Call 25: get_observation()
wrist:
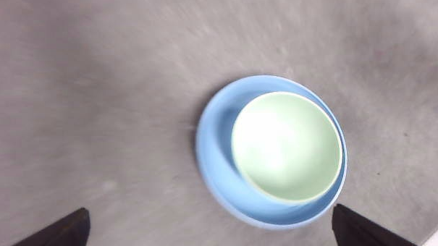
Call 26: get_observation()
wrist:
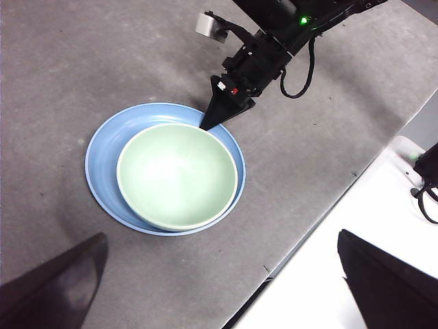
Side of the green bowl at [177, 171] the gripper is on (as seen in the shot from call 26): right
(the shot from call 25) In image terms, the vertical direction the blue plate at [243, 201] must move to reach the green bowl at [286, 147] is up.
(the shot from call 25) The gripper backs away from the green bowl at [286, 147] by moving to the left.
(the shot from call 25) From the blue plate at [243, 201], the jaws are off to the left as seen in the photo.
